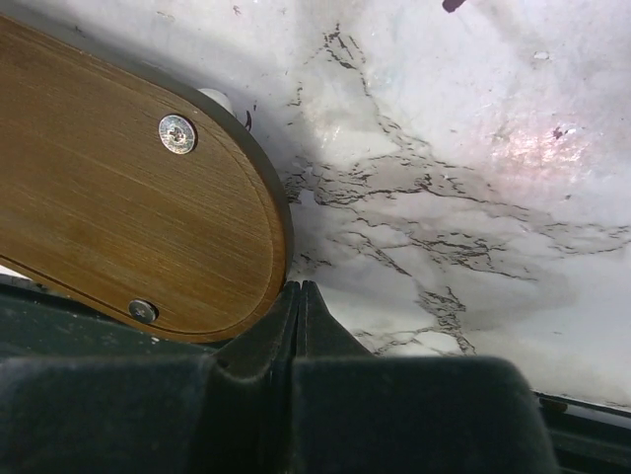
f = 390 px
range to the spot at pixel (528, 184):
12 cm
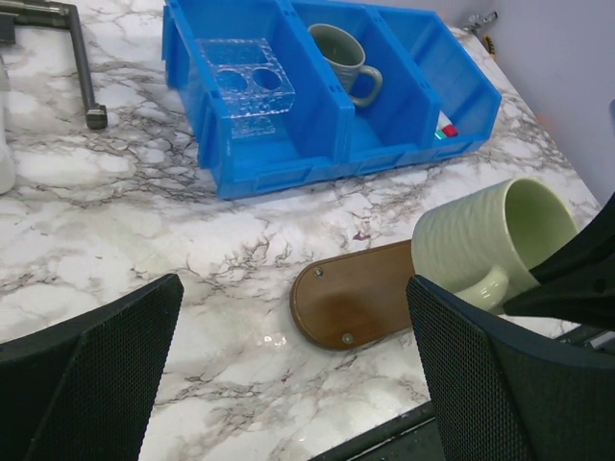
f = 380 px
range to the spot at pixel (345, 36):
55 cm
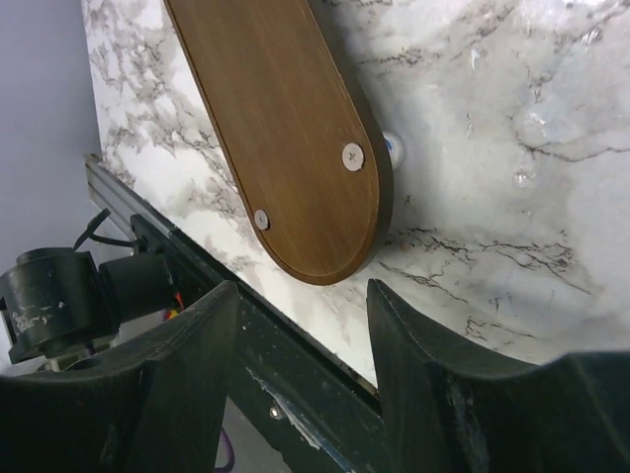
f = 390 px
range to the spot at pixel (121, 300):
36 cm
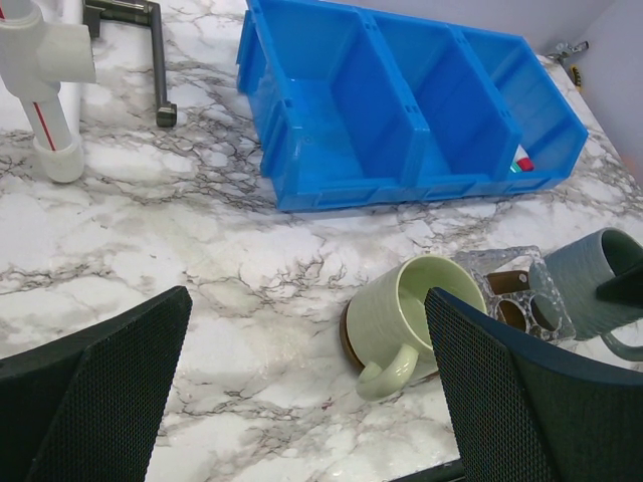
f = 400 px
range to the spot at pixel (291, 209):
43 cm
